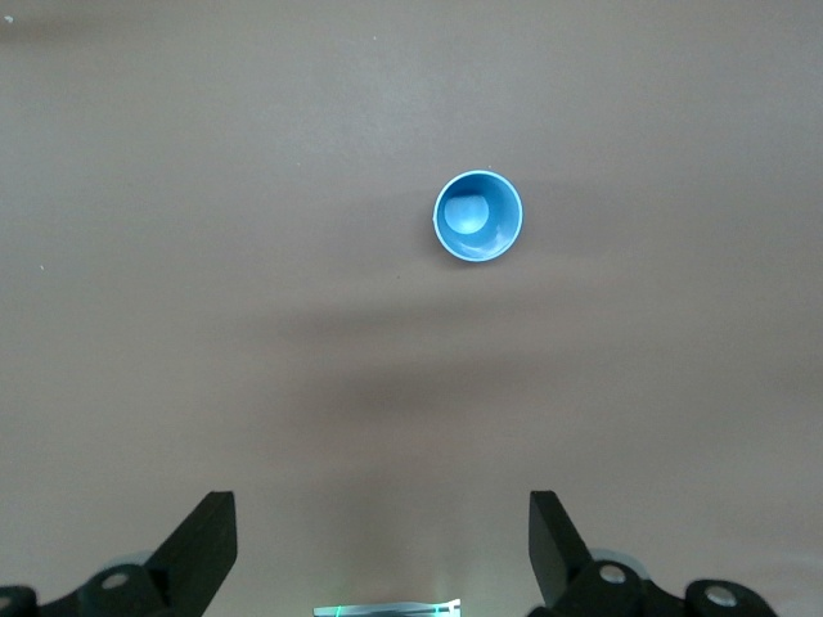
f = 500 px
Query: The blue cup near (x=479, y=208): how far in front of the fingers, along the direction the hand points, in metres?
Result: 0.385 m
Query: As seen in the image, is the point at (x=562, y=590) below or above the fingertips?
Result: below
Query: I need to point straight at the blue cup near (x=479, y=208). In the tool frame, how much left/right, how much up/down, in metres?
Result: 0.078 m right and 0.142 m up
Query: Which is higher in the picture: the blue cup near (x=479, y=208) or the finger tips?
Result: the blue cup near (x=479, y=208)
